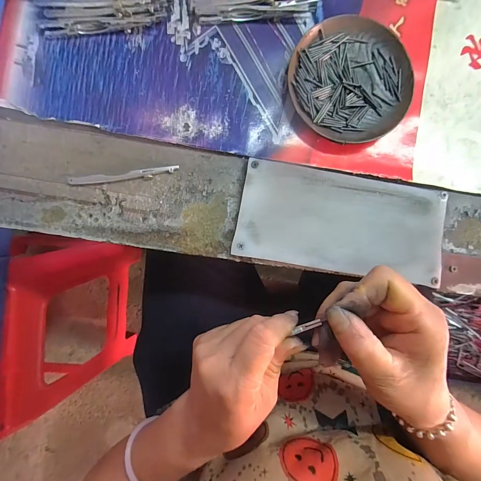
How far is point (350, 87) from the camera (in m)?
0.268
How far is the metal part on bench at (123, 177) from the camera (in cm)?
27.5
